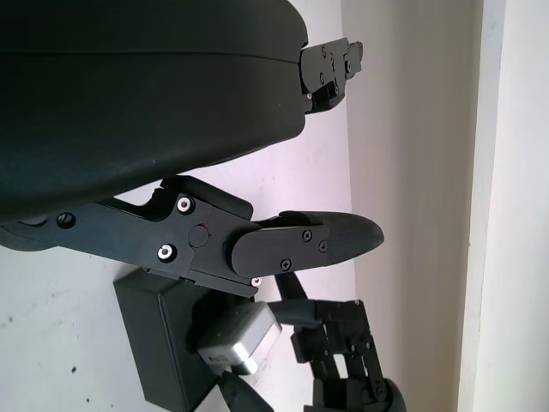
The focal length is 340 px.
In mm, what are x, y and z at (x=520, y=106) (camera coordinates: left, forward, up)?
(-328, 443, 128)

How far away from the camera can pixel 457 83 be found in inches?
17.77

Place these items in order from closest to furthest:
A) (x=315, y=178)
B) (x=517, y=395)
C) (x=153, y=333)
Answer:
(x=153, y=333) < (x=315, y=178) < (x=517, y=395)

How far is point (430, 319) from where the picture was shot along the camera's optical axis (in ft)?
1.854

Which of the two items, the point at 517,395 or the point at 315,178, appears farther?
the point at 517,395

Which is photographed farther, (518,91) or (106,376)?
(518,91)

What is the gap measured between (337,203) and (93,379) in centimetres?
37.5

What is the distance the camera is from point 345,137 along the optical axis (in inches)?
19.80

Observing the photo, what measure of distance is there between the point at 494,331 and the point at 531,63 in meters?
0.406

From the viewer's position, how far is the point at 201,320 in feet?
0.602

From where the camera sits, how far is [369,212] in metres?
0.544

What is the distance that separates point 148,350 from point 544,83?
538 millimetres

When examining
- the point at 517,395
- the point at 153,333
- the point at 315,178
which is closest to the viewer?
the point at 153,333

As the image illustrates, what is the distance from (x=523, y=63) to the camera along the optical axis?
1.408ft

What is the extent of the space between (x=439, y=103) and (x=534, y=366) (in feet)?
1.489

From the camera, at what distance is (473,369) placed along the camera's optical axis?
541 millimetres

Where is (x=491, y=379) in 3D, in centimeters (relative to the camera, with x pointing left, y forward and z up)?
(-37.2, 57.0, -30.2)

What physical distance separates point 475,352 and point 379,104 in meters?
0.420

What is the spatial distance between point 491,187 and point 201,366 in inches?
17.58

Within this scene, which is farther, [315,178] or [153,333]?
[315,178]

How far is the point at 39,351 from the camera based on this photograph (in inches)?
5.69

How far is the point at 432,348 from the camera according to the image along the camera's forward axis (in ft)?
1.900

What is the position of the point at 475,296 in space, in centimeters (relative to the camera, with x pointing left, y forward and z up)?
(-30.6, 50.5, -14.2)
